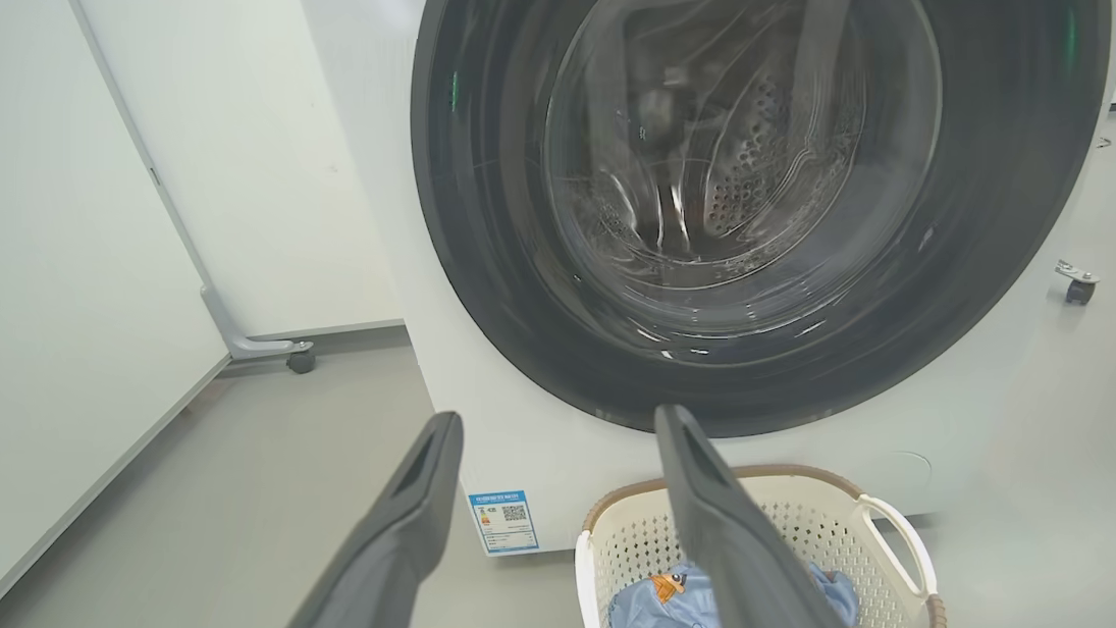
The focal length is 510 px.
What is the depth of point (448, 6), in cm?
31.9
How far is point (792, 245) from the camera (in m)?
0.458
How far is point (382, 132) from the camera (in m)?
0.377
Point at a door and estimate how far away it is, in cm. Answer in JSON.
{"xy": [488, 311], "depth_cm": 42.3}
